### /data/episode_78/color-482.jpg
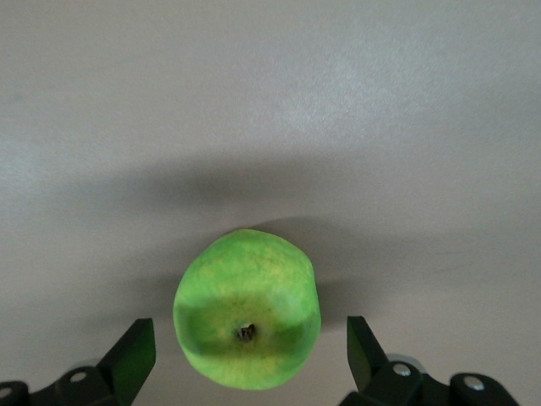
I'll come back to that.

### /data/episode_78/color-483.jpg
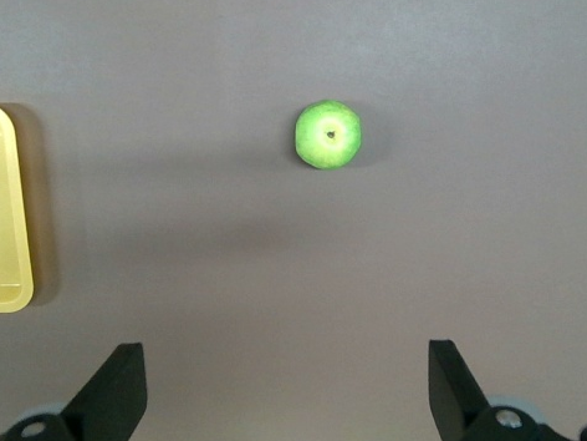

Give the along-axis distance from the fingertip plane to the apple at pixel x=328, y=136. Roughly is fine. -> approx. 37 cm
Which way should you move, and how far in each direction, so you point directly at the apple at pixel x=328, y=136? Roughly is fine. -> right 3 cm; up 6 cm
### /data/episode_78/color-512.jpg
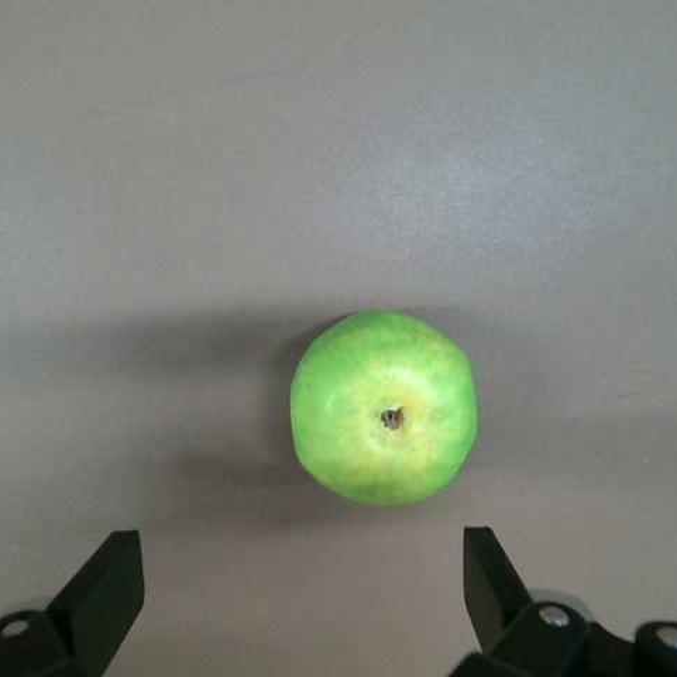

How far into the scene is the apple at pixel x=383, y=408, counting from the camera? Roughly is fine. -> approx. 20 cm
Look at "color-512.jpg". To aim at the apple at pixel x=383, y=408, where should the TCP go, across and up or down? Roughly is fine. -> right 3 cm; up 3 cm
